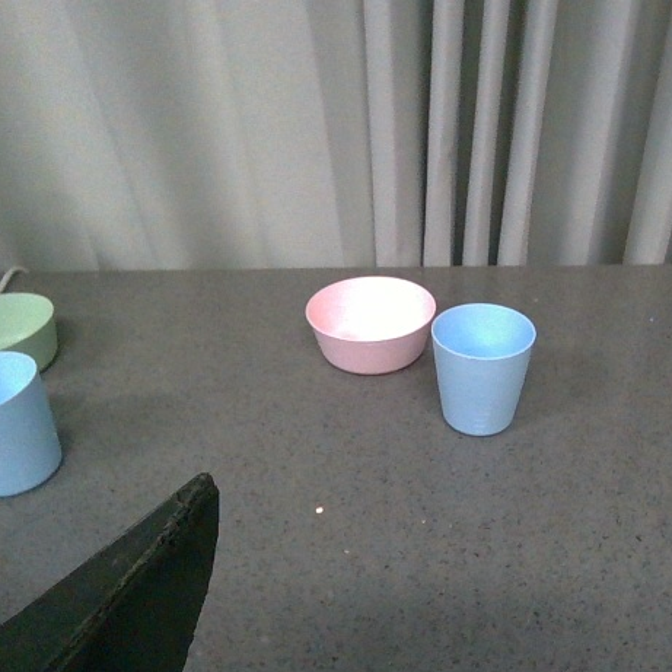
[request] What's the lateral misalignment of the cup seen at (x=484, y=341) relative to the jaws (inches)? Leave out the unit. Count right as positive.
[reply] 2.0
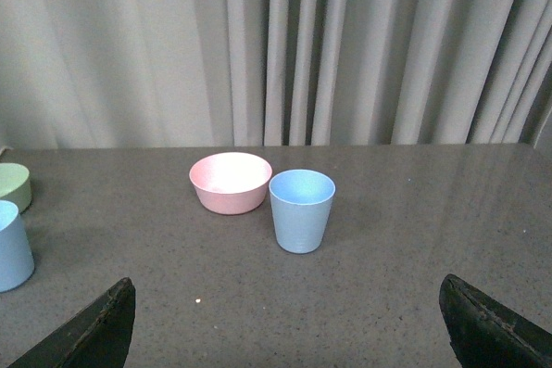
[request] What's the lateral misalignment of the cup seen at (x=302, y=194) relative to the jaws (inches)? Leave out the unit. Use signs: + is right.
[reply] 1.9
